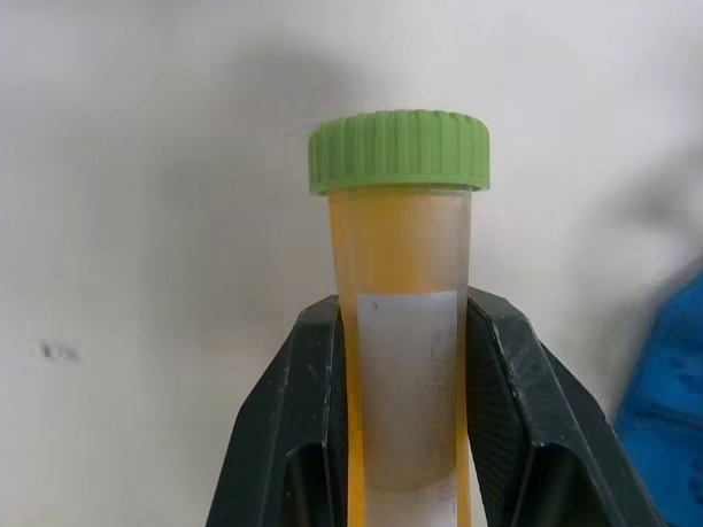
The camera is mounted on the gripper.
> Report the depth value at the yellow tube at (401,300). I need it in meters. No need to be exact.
0.08 meters
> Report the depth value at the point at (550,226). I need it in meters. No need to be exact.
0.14 meters
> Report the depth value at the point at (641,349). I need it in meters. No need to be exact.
0.14 meters
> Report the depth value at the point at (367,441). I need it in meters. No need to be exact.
0.08 meters
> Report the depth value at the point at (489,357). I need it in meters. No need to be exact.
0.07 meters
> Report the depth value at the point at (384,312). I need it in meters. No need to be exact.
0.08 meters
